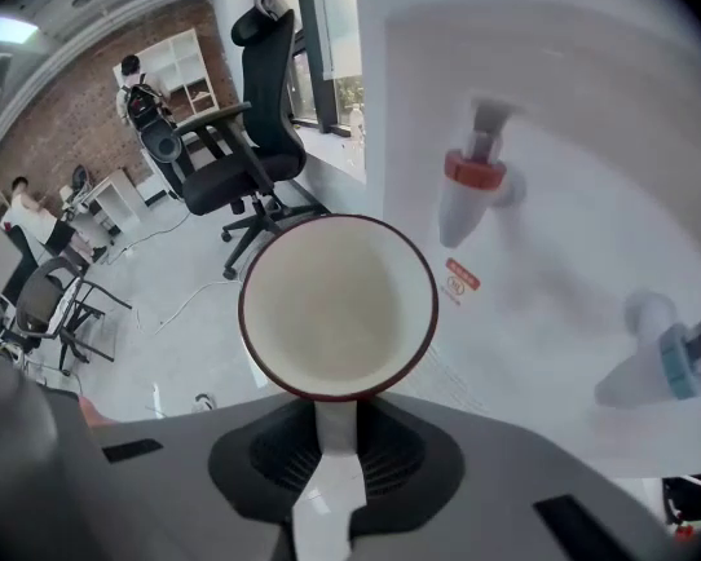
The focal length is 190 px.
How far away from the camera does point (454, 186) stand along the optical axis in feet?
0.23

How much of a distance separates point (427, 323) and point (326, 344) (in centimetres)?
4.6

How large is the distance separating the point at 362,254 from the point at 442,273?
0.11m

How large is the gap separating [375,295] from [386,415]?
53mm

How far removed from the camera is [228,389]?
61.8 centimetres

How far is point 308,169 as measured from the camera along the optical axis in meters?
1.05

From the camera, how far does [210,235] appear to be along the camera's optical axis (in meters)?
1.24

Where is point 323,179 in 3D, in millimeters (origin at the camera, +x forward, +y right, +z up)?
(942, -134, 523)

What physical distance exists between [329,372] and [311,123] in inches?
71.99

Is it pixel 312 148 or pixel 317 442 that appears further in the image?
pixel 312 148

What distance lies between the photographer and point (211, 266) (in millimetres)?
1033

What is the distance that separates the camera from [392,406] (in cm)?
7.4

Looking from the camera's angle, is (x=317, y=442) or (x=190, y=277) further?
(x=190, y=277)

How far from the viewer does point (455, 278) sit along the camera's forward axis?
158mm

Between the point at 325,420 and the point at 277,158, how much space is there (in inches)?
35.19

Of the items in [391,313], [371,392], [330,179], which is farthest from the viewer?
[330,179]

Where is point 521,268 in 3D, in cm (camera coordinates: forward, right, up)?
(10.0, 10.7, 0.9)

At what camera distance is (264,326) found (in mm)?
82

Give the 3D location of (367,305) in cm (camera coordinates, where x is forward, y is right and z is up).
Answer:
(9.2, 0.8, -1.2)

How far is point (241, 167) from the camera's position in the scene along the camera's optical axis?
64.5cm

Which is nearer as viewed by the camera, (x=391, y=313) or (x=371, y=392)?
(x=371, y=392)

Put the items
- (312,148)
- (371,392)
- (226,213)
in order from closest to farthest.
(371,392) < (312,148) < (226,213)

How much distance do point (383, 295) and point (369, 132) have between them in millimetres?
120
